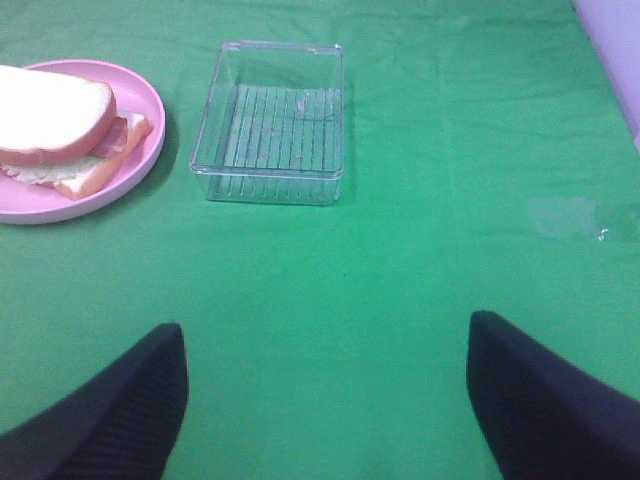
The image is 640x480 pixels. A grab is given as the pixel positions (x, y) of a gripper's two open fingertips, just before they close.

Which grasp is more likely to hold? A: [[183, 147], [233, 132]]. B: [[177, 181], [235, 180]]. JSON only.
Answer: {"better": "A", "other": "off_balance"}

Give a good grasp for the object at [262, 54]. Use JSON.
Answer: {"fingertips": [[194, 109], [238, 115]]}

